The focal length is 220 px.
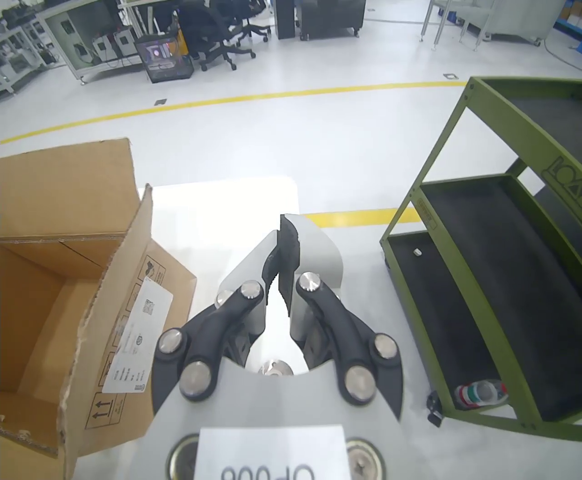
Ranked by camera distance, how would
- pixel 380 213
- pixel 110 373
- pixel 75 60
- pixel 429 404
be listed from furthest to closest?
pixel 75 60 > pixel 380 213 > pixel 429 404 > pixel 110 373

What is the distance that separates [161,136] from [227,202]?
5.577 feet

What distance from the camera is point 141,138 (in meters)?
1.796

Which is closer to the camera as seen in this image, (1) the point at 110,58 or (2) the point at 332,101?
(2) the point at 332,101

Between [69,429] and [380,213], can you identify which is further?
[380,213]

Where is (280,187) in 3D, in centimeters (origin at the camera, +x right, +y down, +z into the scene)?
(-0.1, -11.3, 52.9)

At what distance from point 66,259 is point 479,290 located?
0.868 m

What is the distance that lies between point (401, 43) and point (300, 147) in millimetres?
2294

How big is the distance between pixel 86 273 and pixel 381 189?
4.479 ft

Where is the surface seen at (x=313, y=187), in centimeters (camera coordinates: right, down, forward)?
(19.8, -29.0, 135.4)

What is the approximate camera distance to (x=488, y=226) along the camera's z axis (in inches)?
24.27

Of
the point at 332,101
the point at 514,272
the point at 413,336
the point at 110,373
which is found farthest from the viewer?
the point at 332,101

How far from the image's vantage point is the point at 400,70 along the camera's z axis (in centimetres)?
206.6

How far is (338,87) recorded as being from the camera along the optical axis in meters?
1.969

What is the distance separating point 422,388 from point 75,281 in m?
1.128

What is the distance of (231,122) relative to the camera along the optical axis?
180.5 centimetres

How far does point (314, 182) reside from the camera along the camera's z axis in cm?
137.3

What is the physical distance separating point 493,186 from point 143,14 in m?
3.471

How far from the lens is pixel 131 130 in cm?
188.3

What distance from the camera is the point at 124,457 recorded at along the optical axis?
287 mm

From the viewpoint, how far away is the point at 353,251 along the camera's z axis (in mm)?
1101

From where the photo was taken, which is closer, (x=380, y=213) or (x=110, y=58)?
(x=380, y=213)

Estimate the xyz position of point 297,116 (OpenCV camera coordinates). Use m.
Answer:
(0.138, -0.966, 1.770)
